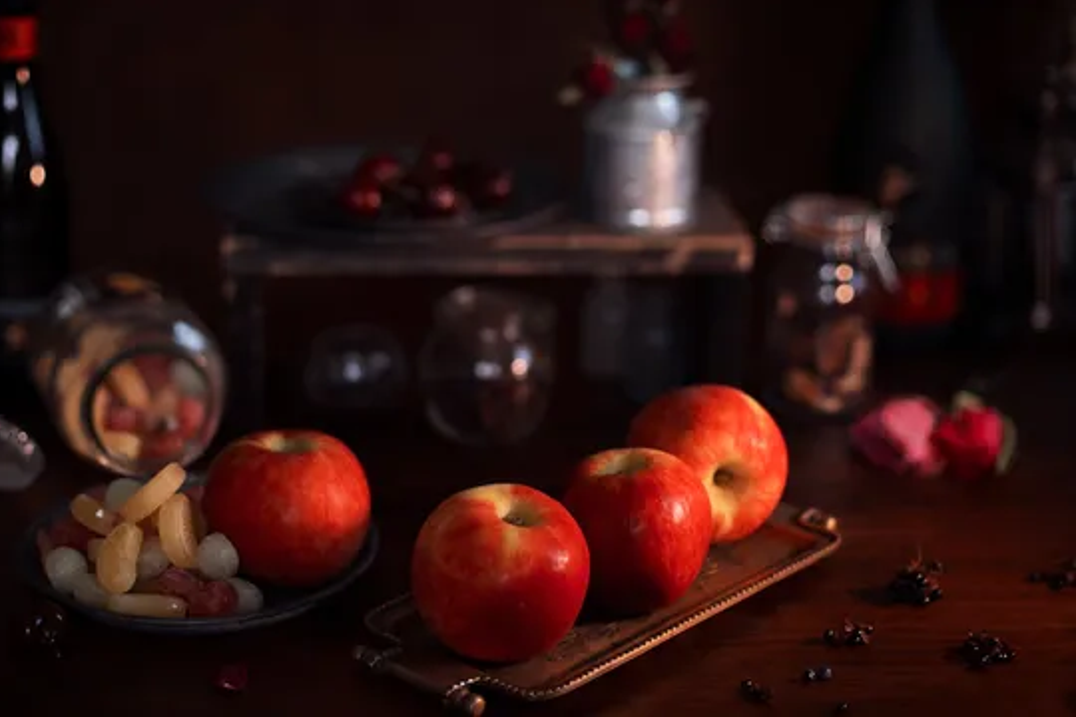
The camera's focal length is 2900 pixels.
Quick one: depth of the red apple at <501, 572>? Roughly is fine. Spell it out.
One hundred thirty-five centimetres
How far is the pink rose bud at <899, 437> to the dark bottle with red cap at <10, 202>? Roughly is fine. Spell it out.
Fifty-four centimetres
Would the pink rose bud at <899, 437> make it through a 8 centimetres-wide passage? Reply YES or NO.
YES
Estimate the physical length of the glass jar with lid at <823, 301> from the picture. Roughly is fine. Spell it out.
Thirteen centimetres
